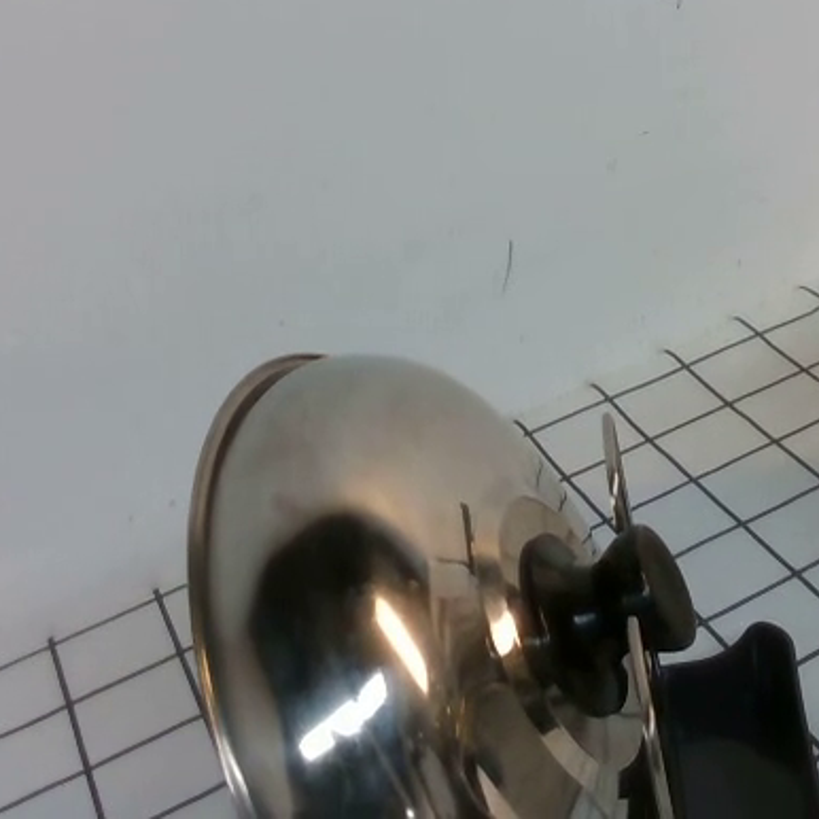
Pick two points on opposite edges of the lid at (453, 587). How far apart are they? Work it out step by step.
Actual size ≈ 13.6 cm
Edges: (191, 585), (683, 589)
Size in pixels = √((683 - 191)² + (589 - 585)²) = 492 px
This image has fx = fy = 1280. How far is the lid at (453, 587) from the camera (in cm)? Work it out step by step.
Distance = focal length × actual size / size in pixels = 1280 × 13.6 / 492 = 35.4 cm
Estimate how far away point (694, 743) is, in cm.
47.3
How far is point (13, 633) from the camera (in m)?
0.61
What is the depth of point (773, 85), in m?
0.70
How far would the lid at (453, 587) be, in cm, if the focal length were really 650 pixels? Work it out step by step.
Distance = focal length × actual size / size in pixels = 650 × 13.6 / 492 = 18.0 cm
